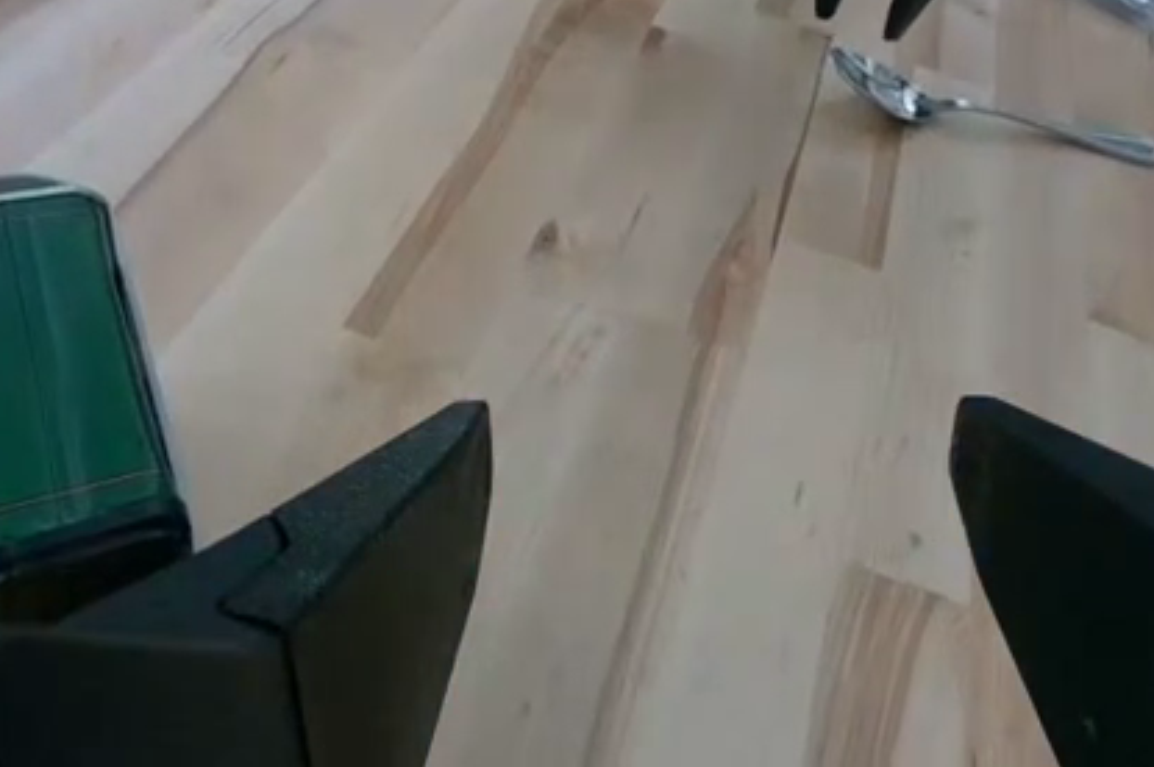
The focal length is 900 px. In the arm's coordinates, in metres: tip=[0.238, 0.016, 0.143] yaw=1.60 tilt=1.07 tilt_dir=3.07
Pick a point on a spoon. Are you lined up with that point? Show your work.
Spoon: at (985, 109)
Going straight down, the gripper lands at: (577, 750)
Gap right in the image: about 0.190 m
Gap up in the image: about 0.301 m
Image right, in the arm's axes = (cos(yaw), sin(yaw)) = (cos(1.60), sin(1.60)) = (-0.029, 1.000)
Image up, in the arm's axes = (-sin(yaw), cos(yaw)) = (-1.000, -0.029)
Move = gap right * image right + gap up * image up = 0.190 * (-0.029, 1.000) + 0.301 * (-1.000, -0.029) = (-0.307, 0.181) m
Goal = tip + move = (0.238, 0.016) + (-0.307, 0.181) = (-0.069, 0.197) m
Length of the move = sqrt((-0.307)^2 + 0.181^2) = 0.356 m
Lined up (within 0.02 m)? 0.356 >= 0.02, so no
